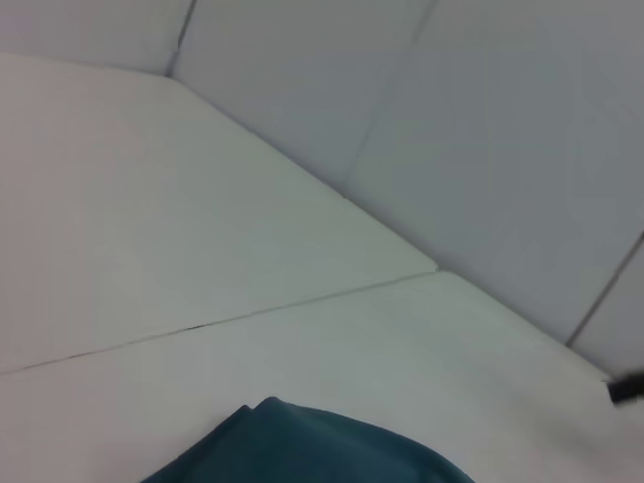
Which one is closer to the lens, pixel (507, 70) or pixel (180, 95), in this image? -> Pixel (507, 70)
Assess if pixel (625, 51) is at a larger distance from the camera than pixel (97, 252). -> Yes
How far from the camera would you say pixel (158, 306) is? -> 0.547 m
What's the distance from my viewpoint to pixel (526, 218)? -> 0.878 m
Give me the range from the camera to pixel (145, 26). -> 1.073 m
